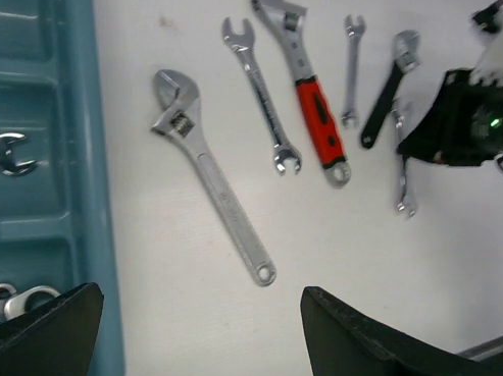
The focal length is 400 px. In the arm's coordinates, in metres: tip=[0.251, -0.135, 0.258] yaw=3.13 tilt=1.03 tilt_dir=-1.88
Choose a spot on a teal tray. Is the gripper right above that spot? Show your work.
Teal tray: at (81, 119)
Going straight down, the gripper lands at: (116, 286)
Gap right in the picture ≈ -0.029 m
Gap up in the picture ≈ 0.118 m
Picture right, in the arm's axes = (cos(yaw), sin(yaw)) = (cos(3.13), sin(3.13)) = (-1.000, 0.012)
Picture up, in the arm's axes = (-sin(yaw), cos(yaw)) = (-0.012, -1.000)
Move = gap right × picture right + gap up × picture up = -0.029 × (-1.000, 0.012) + 0.118 × (-0.012, -1.000) = (0.028, -0.118) m
New position = tip + move = (0.251, -0.135) + (0.028, -0.118) = (0.279, -0.253) m
Distance to move = √(0.028² + (-0.118)²) = 0.121 m
Lined up (within 0.02 m)? 0.121 ≥ 0.02, so no
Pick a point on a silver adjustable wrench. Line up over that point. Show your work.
Silver adjustable wrench: at (205, 175)
Going straight down, the gripper lands at: (116, 286)
Gap right in the picture ≈ 0.102 m
Gap up in the picture ≈ 0.111 m
Picture right, in the arm's axes = (cos(yaw), sin(yaw)) = (cos(3.13), sin(3.13)) = (-1.000, 0.012)
Picture up, in the arm's axes = (-sin(yaw), cos(yaw)) = (-0.012, -1.000)
Move = gap right × picture right + gap up × picture up = 0.102 × (-1.000, 0.012) + 0.111 × (-0.012, -1.000) = (-0.103, -0.110) m
New position = tip + move = (0.251, -0.135) + (-0.103, -0.110) = (0.148, -0.245) m
Distance to move = √((-0.103)² + (-0.110)²) = 0.151 m
Lined up before the move (within 0.02 m)? 0.151 ≥ 0.02, so no
